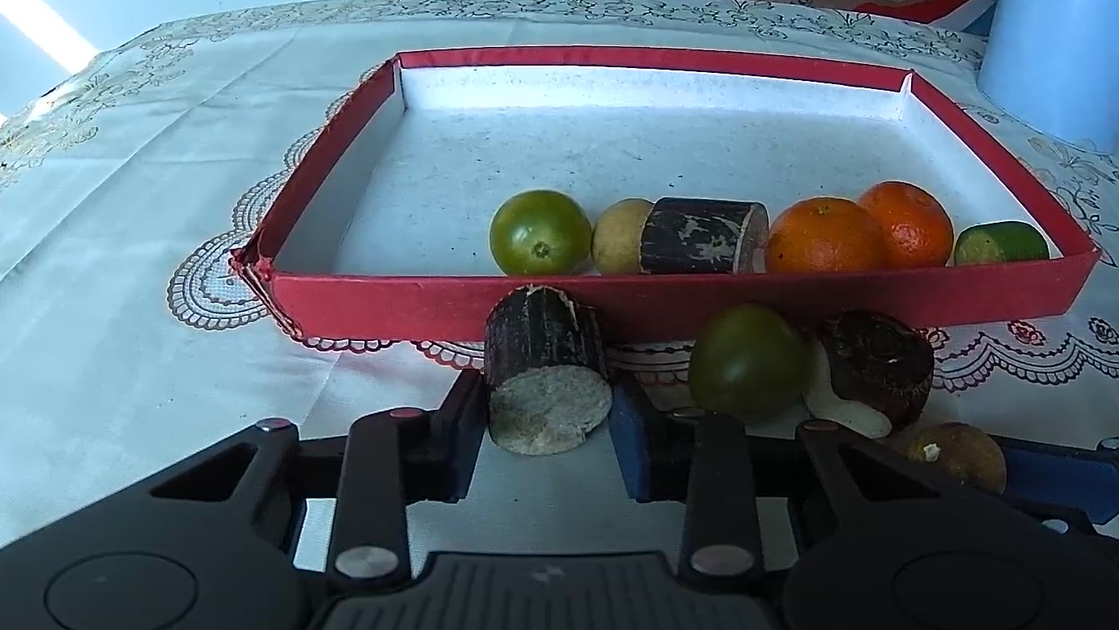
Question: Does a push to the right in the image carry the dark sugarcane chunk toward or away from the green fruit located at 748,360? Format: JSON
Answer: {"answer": "toward"}

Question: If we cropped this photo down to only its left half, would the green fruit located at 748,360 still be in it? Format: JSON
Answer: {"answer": "no"}

